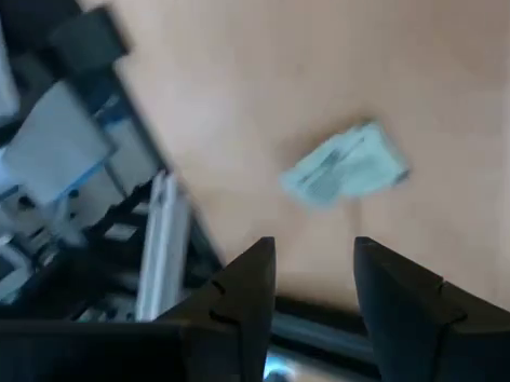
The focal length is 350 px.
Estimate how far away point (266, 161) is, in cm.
19.8
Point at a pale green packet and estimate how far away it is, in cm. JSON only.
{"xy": [348, 166], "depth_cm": 17.1}
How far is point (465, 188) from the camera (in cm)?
14.8
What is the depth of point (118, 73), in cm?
21.5
